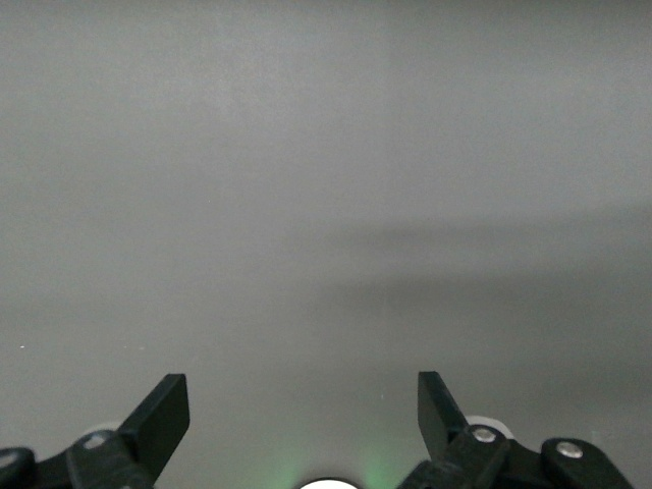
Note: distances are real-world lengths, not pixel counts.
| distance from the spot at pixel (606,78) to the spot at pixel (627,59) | 3 cm |
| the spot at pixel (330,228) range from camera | 56 cm |
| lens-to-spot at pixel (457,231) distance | 56 cm |
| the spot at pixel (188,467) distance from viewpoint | 67 cm |
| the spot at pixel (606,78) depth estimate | 51 cm |
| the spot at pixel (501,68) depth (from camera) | 50 cm |
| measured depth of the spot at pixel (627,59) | 50 cm |
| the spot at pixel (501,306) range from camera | 59 cm |
